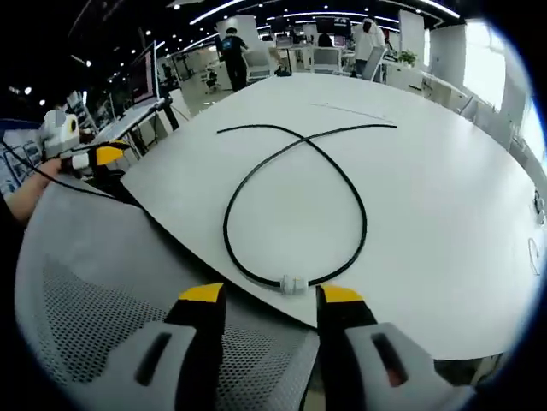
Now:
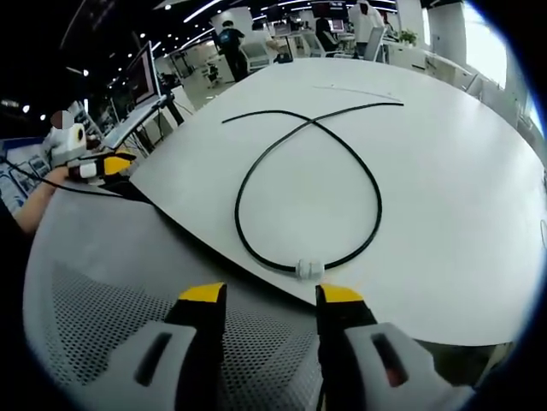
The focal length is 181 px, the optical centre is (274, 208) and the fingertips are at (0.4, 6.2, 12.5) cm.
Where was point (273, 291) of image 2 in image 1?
[257, 304]
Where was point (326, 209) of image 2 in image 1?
[312, 227]
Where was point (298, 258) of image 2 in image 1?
[283, 273]
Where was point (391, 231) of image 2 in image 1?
[376, 250]
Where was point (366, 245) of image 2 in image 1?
[350, 263]
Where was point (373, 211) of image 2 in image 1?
[358, 230]
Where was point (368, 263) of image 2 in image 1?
[353, 280]
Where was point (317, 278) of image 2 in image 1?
[301, 293]
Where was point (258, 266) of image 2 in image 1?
[244, 279]
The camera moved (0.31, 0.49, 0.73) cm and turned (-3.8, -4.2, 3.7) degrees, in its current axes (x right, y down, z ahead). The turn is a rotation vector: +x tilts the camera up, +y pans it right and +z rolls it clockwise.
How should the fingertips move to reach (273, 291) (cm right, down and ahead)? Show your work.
Same point in image 1: (257, 304)
Lens distortion: small
Without the rotation = (257, 304) rotated by (3.8, 4.2, -3.7) degrees = (276, 289)
Shift in x = 276 − 273 = 3 px, too small to triangulate
Depth ≈ 20.7 cm
Right of the camera ≈ -0.2 cm
Down from the camera ≈ 10.3 cm
Offset = (right, down, depth) − fingertips = (-0.2, 10.3, 20.7) − (0.4, 6.2, 12.5) = (-0.6, 4.1, 8.2) cm
Between the fingers? no
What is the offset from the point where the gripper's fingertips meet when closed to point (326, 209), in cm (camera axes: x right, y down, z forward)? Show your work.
Same point in image 1: (312, 227)
Lens distortion: small
Without the rotation = (312, 227) rotated by (3.8, 4.2, -3.7) degrees = (327, 212)
Shift in y = 212 − 209 = 3 px, too small to triangulate
Depth ≈ 24.8 cm
Right of the camera ≈ 7.3 cm
Down from the camera ≈ 0.2 cm
Offset = (right, down, depth) − fingertips = (7.3, 0.2, 24.8) − (0.4, 6.2, 12.5) = (6.9, -6.0, 12.3) cm
Between the fingers? no
